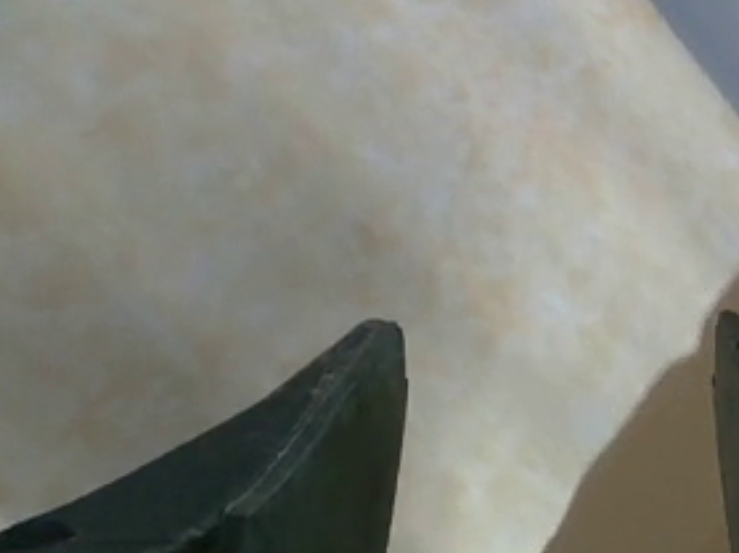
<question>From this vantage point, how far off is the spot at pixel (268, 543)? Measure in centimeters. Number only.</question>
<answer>8.6</answer>
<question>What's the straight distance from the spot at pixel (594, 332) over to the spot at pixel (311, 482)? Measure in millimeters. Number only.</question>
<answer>513</answer>
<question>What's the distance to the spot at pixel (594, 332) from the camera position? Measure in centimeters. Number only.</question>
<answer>59.3</answer>
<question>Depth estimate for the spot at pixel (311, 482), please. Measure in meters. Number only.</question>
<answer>0.098</answer>
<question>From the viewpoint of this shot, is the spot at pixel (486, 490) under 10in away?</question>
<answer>nope</answer>
